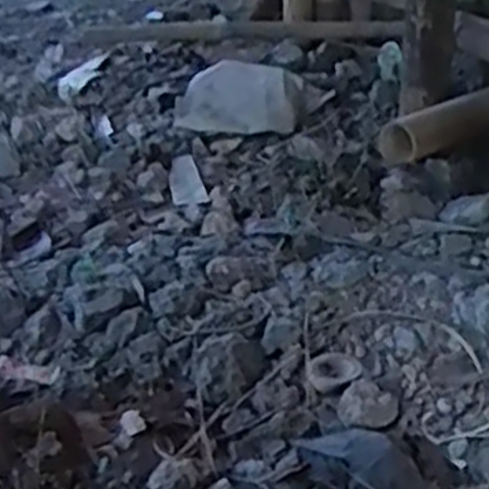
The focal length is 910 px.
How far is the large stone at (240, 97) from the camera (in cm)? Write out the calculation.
Edges: (176, 102), (304, 107)
True size ≈ 27.3 cm
Apparent size = √((304 - 176)² + (107 - 102)²) = 128 px
Depth = focal length × true size / apparent size = 910 × 27.3 / 128 = 194.1 cm
